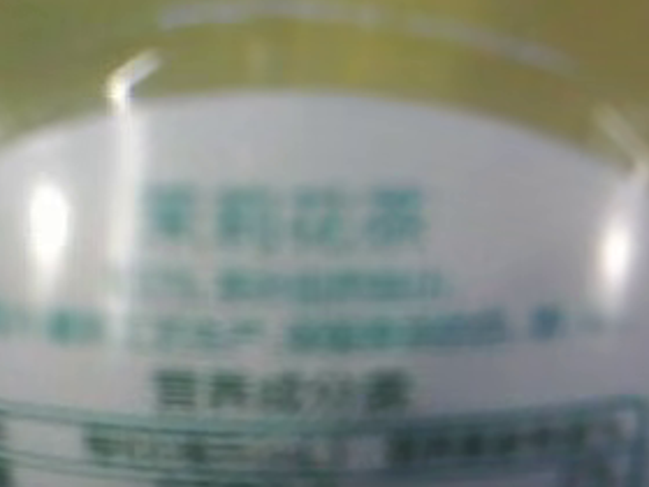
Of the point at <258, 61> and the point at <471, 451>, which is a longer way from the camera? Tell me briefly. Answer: The point at <258, 61>.
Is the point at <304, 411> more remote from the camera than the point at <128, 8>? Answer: No
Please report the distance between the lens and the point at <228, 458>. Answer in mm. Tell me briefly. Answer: I'd say 57 millimetres.
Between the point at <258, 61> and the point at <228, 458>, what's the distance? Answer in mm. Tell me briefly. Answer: Just about 60 millimetres.
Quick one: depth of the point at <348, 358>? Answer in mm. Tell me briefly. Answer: Somewhere near 54 millimetres.
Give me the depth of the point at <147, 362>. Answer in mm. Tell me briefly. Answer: It's roughly 54 millimetres from the lens.
